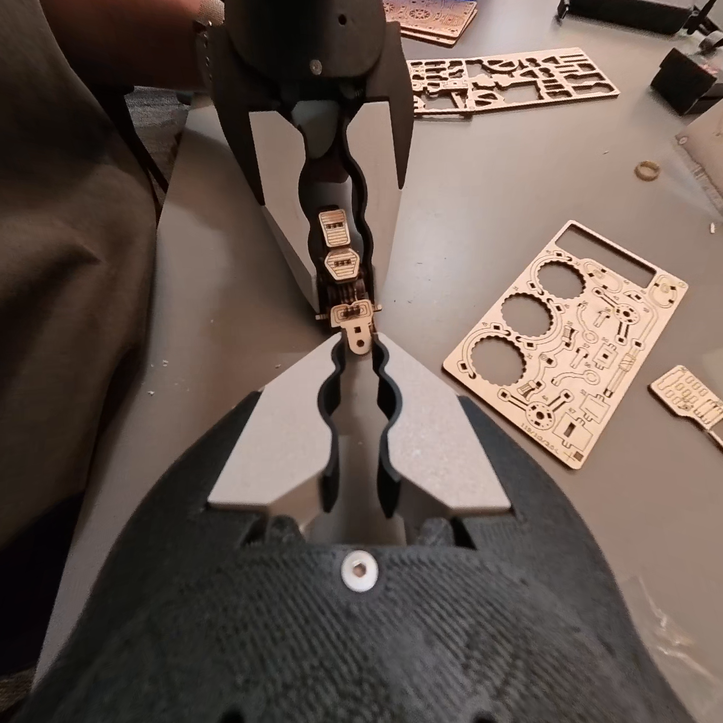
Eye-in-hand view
[request] What's nearer the camera in this picture, the spot at pixel (x=488, y=361) or the spot at pixel (x=136, y=77)?
[reply] the spot at pixel (x=488, y=361)
[request] What's nearer the camera in this picture, the spot at pixel (x=635, y=316) or the spot at pixel (x=447, y=103)?
[reply] the spot at pixel (x=635, y=316)
[request] What's nearer the camera in this picture, the spot at pixel (x=484, y=462) or the spot at pixel (x=635, y=479)?
[reply] the spot at pixel (x=484, y=462)
[request] Depth estimate for the spot at pixel (x=567, y=99), please.
[reply] about 296mm
